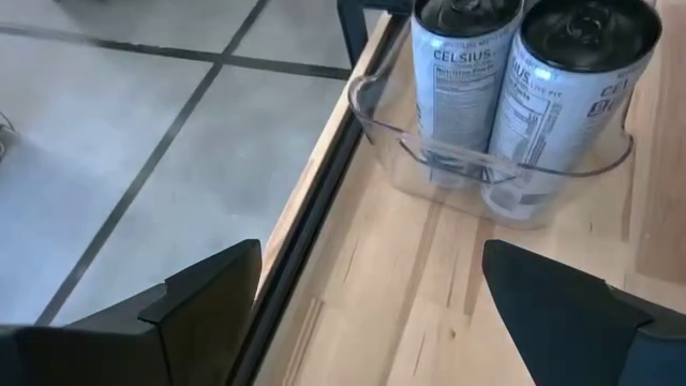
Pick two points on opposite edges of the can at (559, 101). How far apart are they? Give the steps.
Real size ≈ 6.0 cm
Edge pixels: (506, 70), (603, 127)
Size in pixels = √((603 − 506)² + (127 − 70)²) = 113 px
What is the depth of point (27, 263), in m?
1.550
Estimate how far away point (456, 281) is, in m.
0.270
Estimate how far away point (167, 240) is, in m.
1.429
